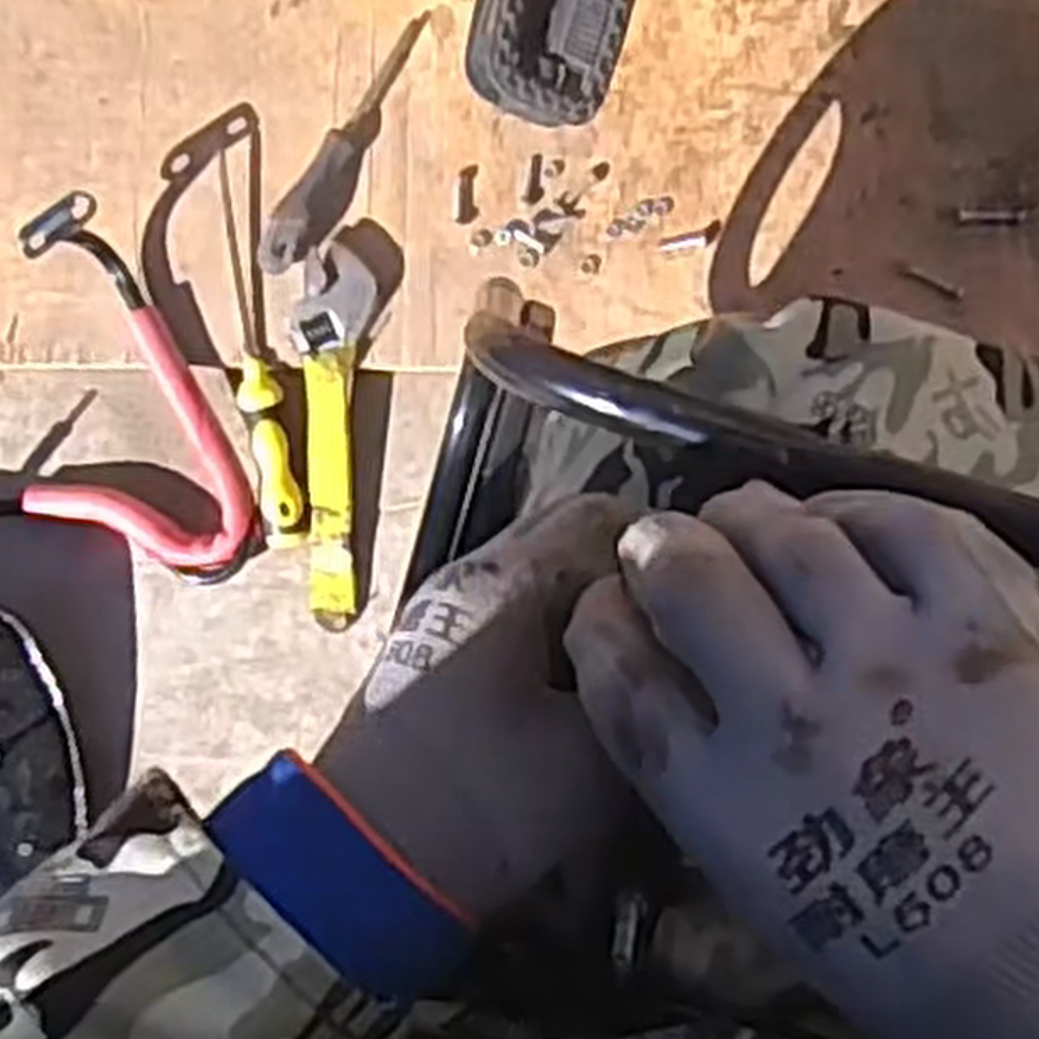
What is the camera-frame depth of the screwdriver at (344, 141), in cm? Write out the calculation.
Edges: (431, 14), (257, 260)
Physical size across the view ~ 19.2 cm
Apparent size = sqrt((431 - 257)**2 + (260 - 14)**2) = 301 px
Focal length ~ 1340 px
Depth = focal length * physical size / apparent size = 1340 * 19.2 / 301 = 85.5 cm
